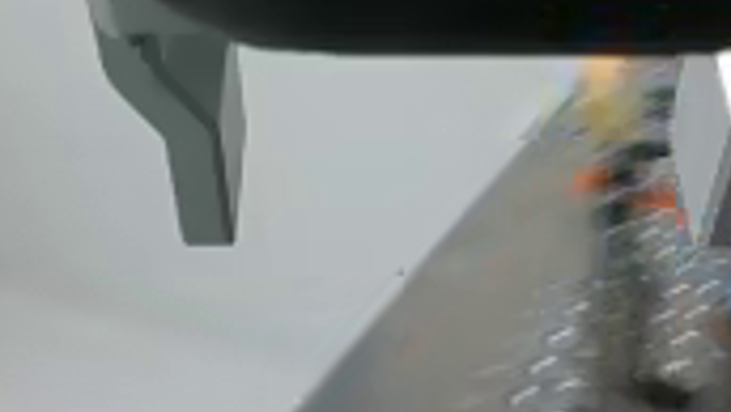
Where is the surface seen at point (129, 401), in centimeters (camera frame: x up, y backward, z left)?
(-23.5, -157.2, 28.4)

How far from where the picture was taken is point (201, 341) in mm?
1694

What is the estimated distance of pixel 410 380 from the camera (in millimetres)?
445

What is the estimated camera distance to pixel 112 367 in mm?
1633

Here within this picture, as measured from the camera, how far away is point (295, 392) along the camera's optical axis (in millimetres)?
1605

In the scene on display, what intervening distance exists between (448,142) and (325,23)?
1307 mm

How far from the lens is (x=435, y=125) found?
139.9 cm

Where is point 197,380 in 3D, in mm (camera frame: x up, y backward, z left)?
(-216, -1617, 208)

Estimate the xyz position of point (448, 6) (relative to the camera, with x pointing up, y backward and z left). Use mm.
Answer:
(15, -98, -6)

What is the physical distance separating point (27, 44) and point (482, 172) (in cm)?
60.9

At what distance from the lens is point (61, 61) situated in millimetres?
1594

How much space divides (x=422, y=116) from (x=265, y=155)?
0.219 metres

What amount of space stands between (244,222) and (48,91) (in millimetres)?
304

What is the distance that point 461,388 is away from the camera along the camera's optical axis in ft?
1.446

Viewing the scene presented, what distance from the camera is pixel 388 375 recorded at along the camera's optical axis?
17.56 inches

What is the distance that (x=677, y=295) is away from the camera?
49.2cm
